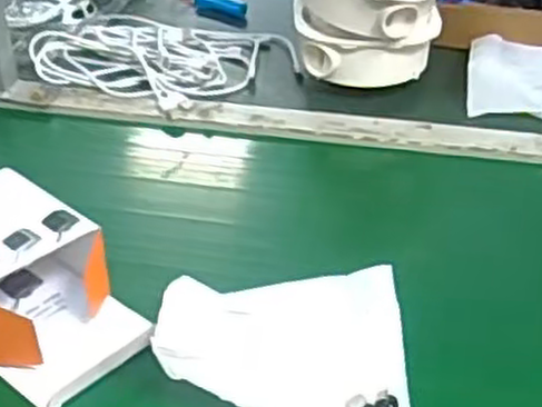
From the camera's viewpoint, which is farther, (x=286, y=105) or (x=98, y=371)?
(x=286, y=105)

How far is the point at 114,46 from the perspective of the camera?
0.910 metres

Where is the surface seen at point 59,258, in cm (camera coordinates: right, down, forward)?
(-15.5, 4.1, 63.2)

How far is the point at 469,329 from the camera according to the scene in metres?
0.981

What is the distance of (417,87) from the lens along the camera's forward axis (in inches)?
33.89

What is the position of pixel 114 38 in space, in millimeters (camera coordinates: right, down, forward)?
(-167, -176, 928)

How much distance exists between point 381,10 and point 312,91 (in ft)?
0.438

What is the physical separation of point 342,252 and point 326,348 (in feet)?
1.235

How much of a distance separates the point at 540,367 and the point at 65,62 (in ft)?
2.070

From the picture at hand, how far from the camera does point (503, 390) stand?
1.018 m

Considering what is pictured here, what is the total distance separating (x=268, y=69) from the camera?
90.1 cm

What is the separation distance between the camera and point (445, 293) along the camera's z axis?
947 millimetres

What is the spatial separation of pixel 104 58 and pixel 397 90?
11.94 inches

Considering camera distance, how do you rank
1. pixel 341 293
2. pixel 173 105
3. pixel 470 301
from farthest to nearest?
pixel 470 301, pixel 173 105, pixel 341 293

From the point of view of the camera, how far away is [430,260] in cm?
92.2

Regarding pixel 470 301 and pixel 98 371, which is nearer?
pixel 98 371

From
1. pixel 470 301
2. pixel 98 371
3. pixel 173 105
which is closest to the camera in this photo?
pixel 98 371

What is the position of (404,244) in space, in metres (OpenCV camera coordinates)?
(0.143, 0.044, 0.915)

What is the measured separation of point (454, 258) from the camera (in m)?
0.917

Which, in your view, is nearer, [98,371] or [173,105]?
[98,371]

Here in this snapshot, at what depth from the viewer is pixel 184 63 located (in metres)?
0.888

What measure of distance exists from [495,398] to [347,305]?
51.5cm

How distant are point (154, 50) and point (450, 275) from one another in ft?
1.302
